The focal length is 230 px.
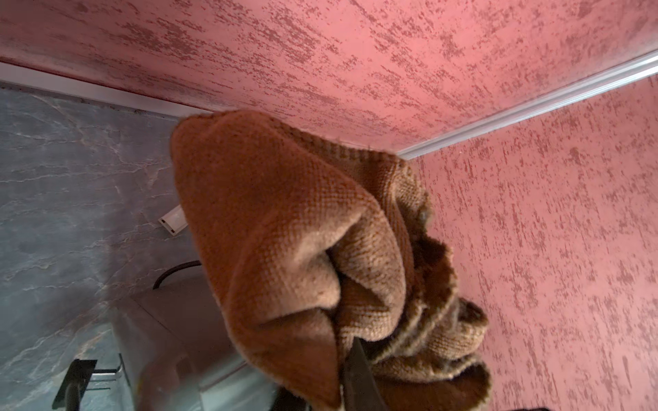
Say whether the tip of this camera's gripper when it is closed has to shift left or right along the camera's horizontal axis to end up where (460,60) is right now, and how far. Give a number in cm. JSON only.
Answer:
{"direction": "right", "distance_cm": 21.9}

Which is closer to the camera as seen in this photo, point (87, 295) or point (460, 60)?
point (87, 295)

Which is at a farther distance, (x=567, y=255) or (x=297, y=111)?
(x=567, y=255)

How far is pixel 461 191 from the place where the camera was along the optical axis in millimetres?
755

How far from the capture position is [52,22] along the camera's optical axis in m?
0.22

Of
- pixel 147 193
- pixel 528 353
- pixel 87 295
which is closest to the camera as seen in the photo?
pixel 87 295

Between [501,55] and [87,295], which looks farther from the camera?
[501,55]

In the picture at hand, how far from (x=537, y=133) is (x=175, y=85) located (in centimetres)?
84.0

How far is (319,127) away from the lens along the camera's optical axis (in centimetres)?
55.0

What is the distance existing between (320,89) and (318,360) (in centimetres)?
40.0

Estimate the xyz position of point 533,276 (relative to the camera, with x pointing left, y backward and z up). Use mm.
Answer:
(-573, -636, -187)

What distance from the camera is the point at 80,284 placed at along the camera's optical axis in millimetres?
259

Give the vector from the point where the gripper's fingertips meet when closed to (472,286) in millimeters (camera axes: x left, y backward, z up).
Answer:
(-469, -647, -199)

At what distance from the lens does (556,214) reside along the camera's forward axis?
601mm

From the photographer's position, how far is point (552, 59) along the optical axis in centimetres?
41.7

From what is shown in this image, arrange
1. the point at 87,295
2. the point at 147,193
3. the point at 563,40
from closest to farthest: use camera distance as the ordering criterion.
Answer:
the point at 87,295 → the point at 147,193 → the point at 563,40

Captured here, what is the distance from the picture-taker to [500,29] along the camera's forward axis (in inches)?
12.50

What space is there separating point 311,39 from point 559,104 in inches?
26.86

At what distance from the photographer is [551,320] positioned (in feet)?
2.02

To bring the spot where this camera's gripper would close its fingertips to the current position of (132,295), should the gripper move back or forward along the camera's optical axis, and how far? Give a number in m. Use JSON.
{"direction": "forward", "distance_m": 0.181}

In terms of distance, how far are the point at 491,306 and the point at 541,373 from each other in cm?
18.2

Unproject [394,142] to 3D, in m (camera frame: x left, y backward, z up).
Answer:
(-0.221, -0.754, 0.187)

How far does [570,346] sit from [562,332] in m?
0.03

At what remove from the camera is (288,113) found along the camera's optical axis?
1.522 ft

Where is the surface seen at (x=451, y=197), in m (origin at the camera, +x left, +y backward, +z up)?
(-0.422, -0.777, 0.020)

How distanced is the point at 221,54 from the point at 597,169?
0.83 metres

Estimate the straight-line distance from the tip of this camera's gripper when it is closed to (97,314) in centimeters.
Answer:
32.0
